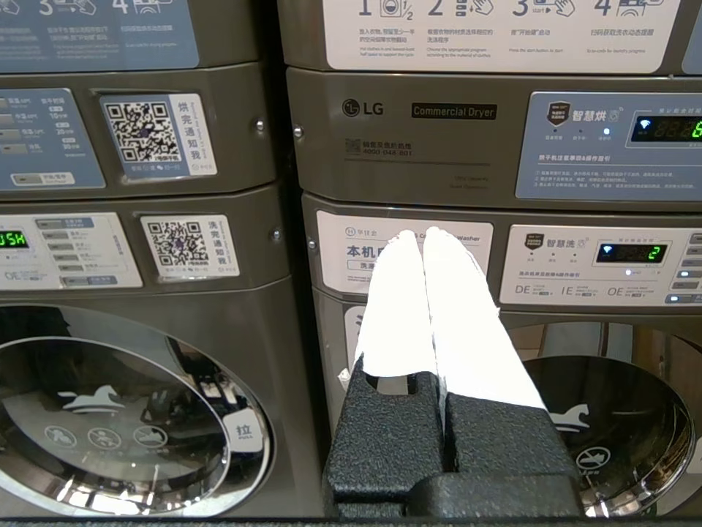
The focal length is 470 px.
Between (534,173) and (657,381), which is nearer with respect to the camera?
(534,173)

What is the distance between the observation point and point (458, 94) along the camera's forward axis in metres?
0.42

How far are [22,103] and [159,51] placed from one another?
0.485 feet

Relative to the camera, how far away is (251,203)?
0.55 meters

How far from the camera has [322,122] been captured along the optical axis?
0.46m

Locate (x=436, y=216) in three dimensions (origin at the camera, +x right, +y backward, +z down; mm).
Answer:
(89, -492, -49)

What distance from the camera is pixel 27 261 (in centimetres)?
58.8

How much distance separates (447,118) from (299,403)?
0.51m

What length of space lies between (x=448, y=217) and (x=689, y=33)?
252 millimetres

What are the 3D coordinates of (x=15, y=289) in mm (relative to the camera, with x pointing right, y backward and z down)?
(-413, -614, 32)

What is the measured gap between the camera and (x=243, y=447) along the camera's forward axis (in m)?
0.79

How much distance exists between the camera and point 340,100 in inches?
17.41

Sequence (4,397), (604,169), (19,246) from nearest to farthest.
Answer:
(604,169)
(19,246)
(4,397)

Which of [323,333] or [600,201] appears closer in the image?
[600,201]

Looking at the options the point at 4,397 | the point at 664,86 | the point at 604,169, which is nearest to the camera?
the point at 664,86

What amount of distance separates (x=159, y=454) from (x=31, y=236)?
44.0 centimetres

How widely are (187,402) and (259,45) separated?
533mm

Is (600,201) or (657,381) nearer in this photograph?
(600,201)

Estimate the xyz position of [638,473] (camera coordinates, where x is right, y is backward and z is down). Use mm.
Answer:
(467, -739, 342)

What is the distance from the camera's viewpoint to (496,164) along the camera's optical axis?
1.465 ft

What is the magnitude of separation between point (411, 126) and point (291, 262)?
256 millimetres

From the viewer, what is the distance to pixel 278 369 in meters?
0.70

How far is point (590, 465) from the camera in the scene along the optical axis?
2.384 ft
